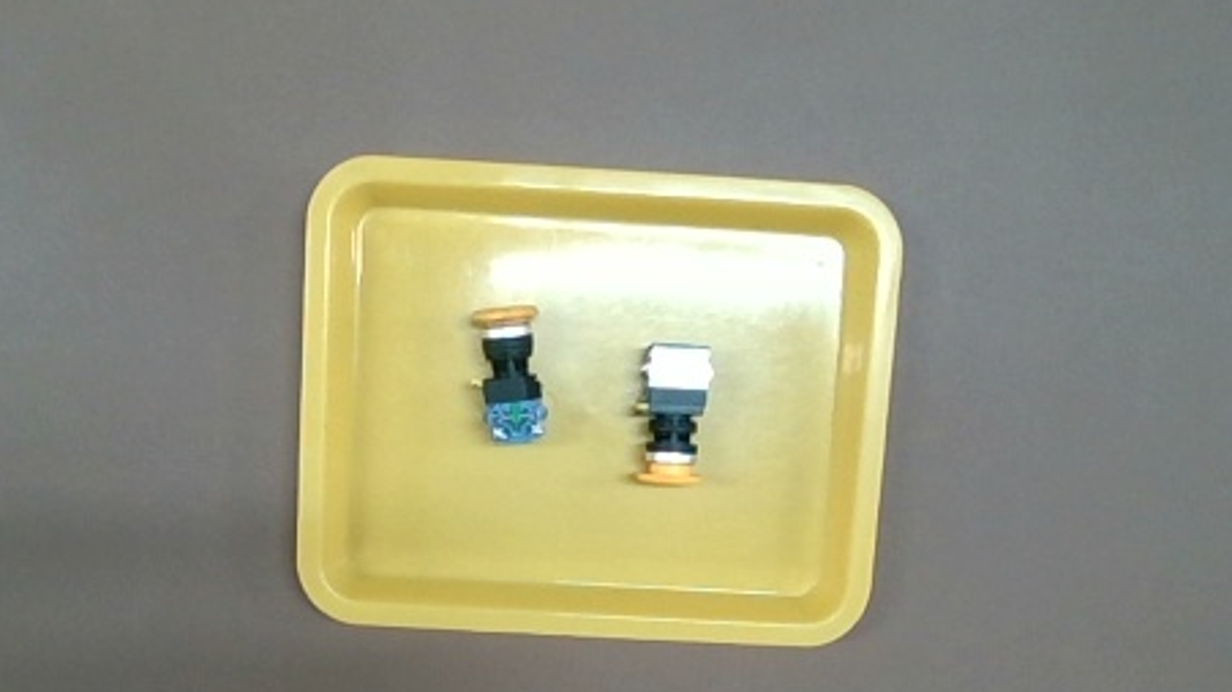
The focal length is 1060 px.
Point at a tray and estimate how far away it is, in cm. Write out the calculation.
Location: (579, 614)
Opposite edges: (301, 386), (886, 419)
Size in the image = √((886 - 301)² + (419 - 386)²) = 586 px
True size ≈ 33.2 cm
Distance = focal length · true size / size in the image = 1060 · 33.2 / 586 = 60.1 cm
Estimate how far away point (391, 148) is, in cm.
60.6
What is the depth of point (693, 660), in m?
0.643
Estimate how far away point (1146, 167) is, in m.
0.609
